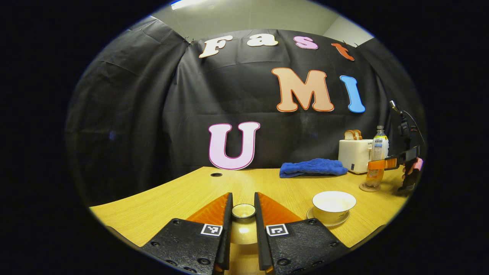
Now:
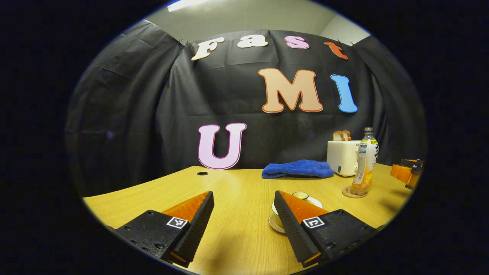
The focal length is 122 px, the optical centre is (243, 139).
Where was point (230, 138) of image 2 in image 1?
[244, 137]
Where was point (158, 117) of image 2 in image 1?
[166, 115]
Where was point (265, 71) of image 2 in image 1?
[278, 71]
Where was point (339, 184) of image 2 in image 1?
[353, 181]
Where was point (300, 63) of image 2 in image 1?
[310, 63]
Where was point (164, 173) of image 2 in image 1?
[172, 175]
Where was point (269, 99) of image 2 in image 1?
[283, 99]
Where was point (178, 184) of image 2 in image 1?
[193, 187]
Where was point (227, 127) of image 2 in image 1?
[239, 126]
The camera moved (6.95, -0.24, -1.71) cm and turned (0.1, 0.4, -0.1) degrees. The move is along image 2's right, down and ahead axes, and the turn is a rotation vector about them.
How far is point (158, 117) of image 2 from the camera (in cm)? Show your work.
Match in image 1: (166, 115)
Lens distortion: too large to triangulate
Estimated depth ≈ 59.8 cm
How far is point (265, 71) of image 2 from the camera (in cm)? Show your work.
Match in image 1: (278, 71)
Lens distortion: too large to triangulate
Estimated depth ≈ 63.4 cm
